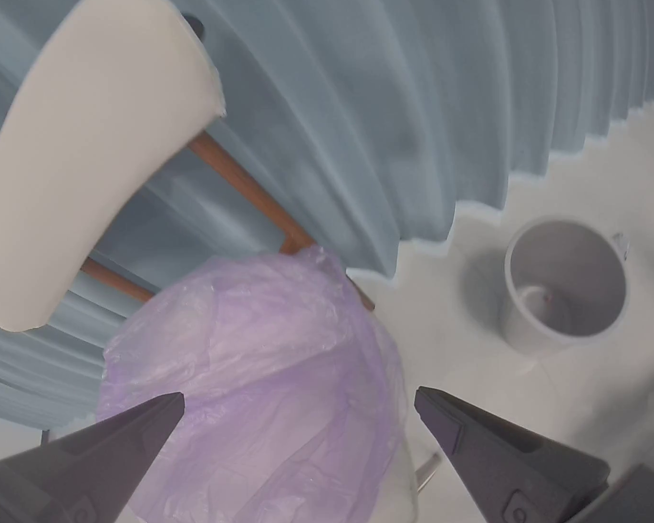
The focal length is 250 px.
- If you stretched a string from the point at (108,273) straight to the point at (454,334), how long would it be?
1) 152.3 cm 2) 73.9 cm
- 2) 73.9 cm
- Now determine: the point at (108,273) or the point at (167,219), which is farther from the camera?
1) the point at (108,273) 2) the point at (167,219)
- 2) the point at (167,219)
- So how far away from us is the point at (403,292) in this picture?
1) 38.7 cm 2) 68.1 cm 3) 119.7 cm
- 2) 68.1 cm
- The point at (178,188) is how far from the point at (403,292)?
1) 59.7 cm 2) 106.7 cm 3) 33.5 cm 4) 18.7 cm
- 1) 59.7 cm
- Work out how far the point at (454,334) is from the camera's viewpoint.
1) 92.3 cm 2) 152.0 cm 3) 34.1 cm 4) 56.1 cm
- 4) 56.1 cm
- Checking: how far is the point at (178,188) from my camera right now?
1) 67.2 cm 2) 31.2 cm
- 2) 31.2 cm
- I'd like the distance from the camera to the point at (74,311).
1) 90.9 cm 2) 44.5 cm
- 2) 44.5 cm
